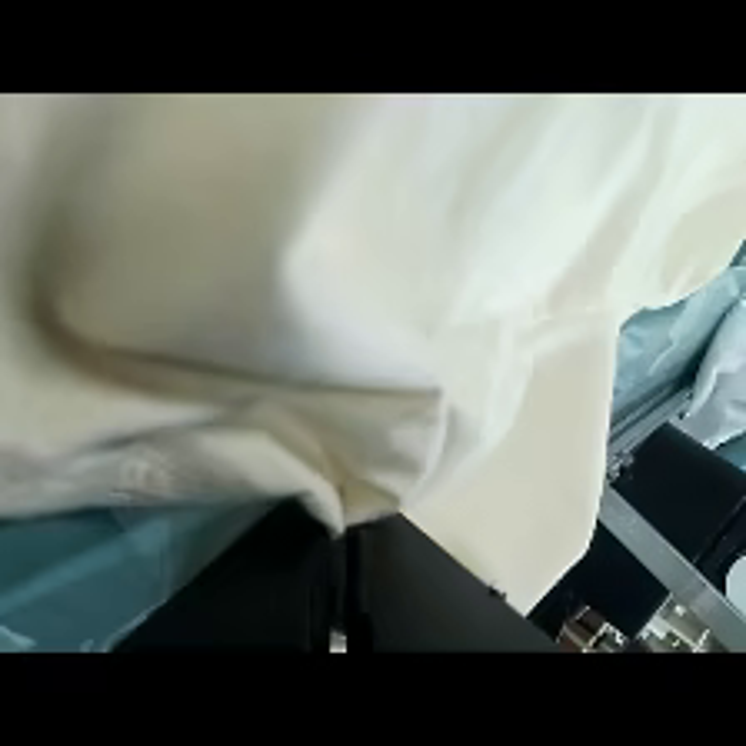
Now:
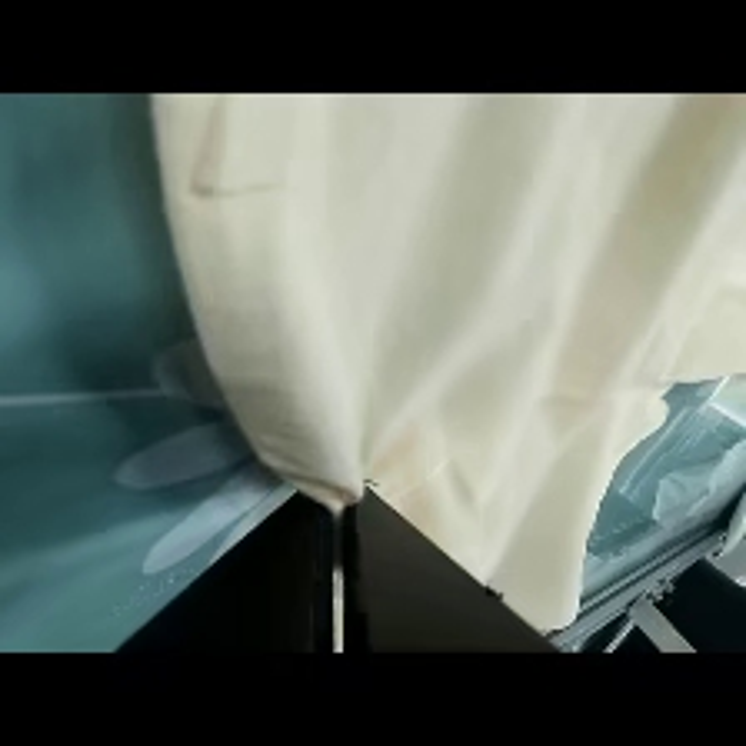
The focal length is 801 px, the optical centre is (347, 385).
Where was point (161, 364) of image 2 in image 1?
out of view
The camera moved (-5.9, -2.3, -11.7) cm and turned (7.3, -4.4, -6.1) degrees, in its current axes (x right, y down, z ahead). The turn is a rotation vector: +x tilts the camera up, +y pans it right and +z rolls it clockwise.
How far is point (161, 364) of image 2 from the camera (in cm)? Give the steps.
Same point in image 1: out of view, so can't triangulate
Depth ≈ 12.4 cm
